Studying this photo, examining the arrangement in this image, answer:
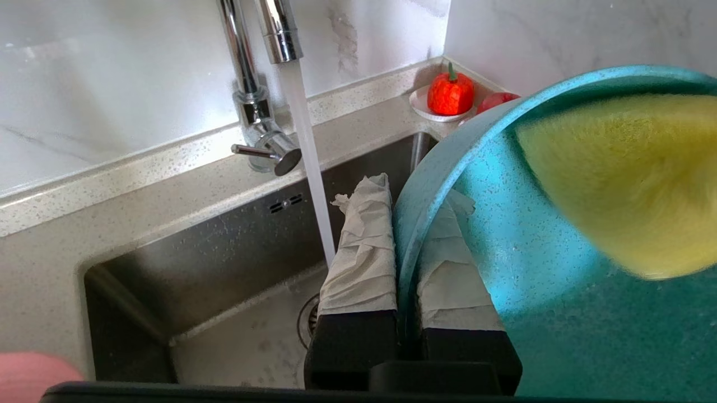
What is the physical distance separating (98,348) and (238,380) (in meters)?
0.224

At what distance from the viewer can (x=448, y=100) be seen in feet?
1.854

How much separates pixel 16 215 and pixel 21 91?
15.0cm

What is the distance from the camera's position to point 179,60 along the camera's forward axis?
428 millimetres

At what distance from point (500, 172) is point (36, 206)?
526 millimetres

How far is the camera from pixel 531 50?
1.658ft

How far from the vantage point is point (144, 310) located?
48.4cm

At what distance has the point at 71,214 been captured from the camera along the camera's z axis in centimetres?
44.8

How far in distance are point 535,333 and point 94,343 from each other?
39.3 centimetres

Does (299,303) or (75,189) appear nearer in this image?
(75,189)

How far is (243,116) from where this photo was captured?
453mm

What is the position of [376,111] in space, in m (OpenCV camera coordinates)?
(0.023, -0.156, 0.612)

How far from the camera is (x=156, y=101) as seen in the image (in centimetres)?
44.0

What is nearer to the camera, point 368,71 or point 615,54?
point 615,54

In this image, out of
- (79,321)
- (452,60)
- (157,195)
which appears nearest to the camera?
(79,321)

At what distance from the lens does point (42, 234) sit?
42.6 centimetres

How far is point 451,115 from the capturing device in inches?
22.57

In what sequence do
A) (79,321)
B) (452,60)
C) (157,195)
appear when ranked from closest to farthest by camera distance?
(79,321), (157,195), (452,60)

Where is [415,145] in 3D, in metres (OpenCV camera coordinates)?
(0.086, -0.095, 0.592)

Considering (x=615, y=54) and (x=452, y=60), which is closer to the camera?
(x=615, y=54)

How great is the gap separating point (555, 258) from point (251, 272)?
489mm

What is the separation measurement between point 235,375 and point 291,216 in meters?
0.247

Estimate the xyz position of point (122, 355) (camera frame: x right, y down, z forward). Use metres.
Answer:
(-0.260, 0.165, 0.389)
